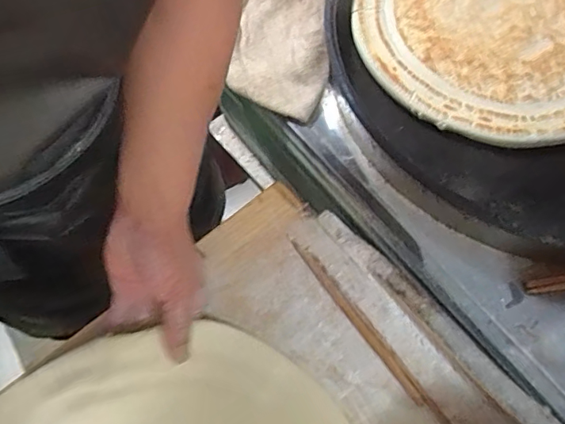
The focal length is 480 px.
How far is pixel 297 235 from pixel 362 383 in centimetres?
15.4

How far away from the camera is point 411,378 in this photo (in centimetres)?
45.4

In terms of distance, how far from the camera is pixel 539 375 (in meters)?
0.447

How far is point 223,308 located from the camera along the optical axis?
491 millimetres

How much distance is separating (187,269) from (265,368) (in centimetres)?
12.0

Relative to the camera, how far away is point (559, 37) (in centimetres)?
55.1

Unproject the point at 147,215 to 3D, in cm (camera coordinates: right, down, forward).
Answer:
(-10.9, 0.1, 40.5)

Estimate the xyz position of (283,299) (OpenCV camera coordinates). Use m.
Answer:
(0.003, 0.085, 0.491)

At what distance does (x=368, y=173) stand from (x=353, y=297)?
145mm

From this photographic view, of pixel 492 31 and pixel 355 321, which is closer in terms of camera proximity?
pixel 355 321

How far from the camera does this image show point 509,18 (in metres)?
0.566

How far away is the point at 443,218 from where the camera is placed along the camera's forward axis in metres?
0.520

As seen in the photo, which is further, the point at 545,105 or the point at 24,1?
the point at 545,105

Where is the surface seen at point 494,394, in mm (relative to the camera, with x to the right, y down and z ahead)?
(183, 154, 419)

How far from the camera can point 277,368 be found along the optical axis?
0.463m

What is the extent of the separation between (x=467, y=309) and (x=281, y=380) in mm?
192

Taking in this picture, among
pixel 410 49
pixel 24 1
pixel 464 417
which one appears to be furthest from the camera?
pixel 410 49

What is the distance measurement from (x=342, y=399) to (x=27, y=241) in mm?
367

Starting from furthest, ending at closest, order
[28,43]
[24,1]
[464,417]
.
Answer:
[464,417] > [28,43] > [24,1]

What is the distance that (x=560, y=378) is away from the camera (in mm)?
443

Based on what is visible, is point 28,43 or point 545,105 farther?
point 545,105

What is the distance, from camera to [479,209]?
46.1cm

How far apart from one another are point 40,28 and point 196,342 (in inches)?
12.13
